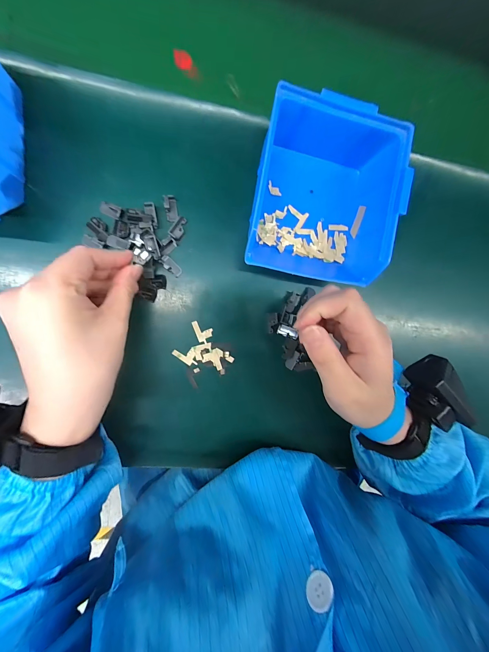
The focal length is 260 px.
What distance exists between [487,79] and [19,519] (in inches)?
38.63

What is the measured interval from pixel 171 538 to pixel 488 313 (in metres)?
0.823

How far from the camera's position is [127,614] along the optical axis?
0.500ft

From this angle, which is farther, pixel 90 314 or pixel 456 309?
pixel 456 309

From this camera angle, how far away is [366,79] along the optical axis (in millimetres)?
761

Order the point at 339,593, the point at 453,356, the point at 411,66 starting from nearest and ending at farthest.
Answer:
1. the point at 339,593
2. the point at 411,66
3. the point at 453,356

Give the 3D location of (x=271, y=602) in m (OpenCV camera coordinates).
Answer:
(0.017, 0.173, 0.161)

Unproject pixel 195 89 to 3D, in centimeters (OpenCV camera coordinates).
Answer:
(-14.7, -70.8, 77.0)

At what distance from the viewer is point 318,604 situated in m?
0.164

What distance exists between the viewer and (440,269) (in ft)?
2.477

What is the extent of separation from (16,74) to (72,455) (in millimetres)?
315

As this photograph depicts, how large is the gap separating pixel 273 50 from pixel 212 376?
1.084 m

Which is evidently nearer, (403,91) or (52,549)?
(52,549)

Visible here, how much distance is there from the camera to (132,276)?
20.8 centimetres

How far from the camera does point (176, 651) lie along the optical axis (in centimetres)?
13.4

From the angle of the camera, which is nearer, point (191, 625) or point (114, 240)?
point (191, 625)

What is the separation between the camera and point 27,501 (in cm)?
17.2

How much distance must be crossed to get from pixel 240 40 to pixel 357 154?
3.032 feet

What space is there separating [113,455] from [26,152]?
0.278 meters

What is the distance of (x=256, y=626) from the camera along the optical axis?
0.484ft

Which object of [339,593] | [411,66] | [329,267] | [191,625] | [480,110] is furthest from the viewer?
[411,66]

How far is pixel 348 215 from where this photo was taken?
272 mm

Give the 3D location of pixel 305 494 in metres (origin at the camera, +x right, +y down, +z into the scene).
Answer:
(0.057, 0.156, 0.239)
